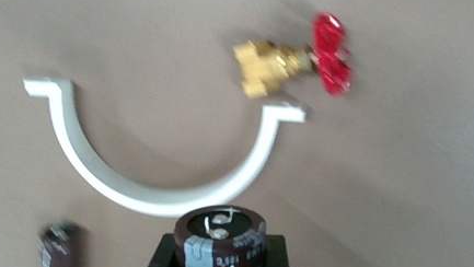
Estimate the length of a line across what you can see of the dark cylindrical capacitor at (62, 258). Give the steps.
True size ≈ 3.1 cm
Edge pixels: (41, 258), (80, 258)
Size in the image = 80 - 41 = 39 px
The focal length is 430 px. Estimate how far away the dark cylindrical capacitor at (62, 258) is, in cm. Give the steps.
Depth = focal length * true size / size in the image = 430 * 3.1 / 39 = 34.2 cm
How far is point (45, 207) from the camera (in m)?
0.352
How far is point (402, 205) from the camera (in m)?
0.317
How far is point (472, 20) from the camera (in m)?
0.280
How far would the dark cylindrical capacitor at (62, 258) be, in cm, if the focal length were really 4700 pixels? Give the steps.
Depth = focal length * true size / size in the image = 4700 * 3.1 / 39 = 373.6 cm
